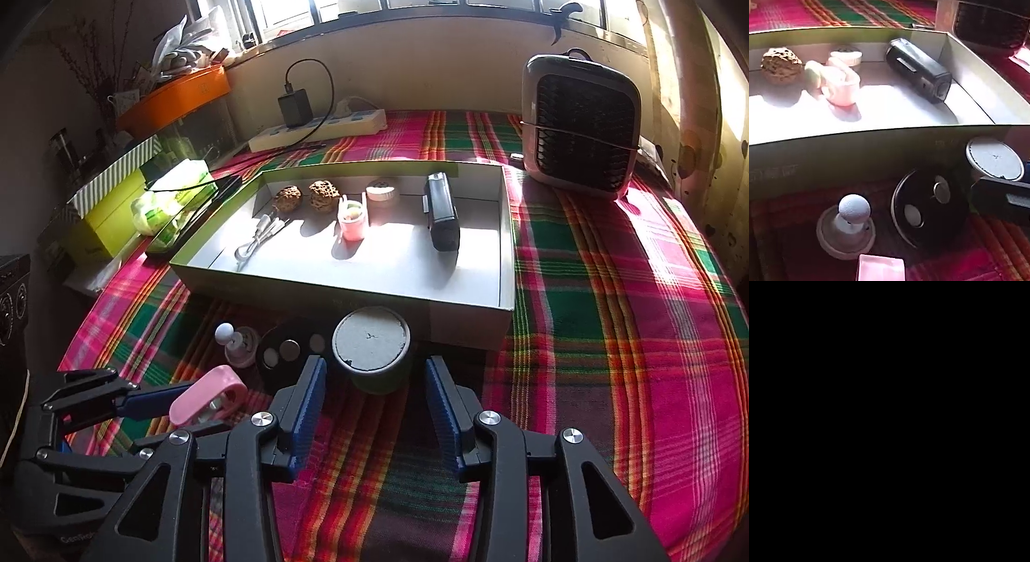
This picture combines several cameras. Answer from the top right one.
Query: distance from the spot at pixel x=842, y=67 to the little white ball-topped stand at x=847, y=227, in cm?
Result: About 14.4 centimeters apart.
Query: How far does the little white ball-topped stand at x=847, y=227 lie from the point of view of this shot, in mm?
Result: It's roughly 127 millimeters from the lens.
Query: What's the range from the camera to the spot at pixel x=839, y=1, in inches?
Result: It's about 18.5 inches away.
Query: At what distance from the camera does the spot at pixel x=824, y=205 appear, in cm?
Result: Approximately 15.7 centimeters.
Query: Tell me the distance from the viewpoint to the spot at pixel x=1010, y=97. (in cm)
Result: 22.9 centimeters.
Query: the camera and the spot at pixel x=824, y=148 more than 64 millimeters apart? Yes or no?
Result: yes
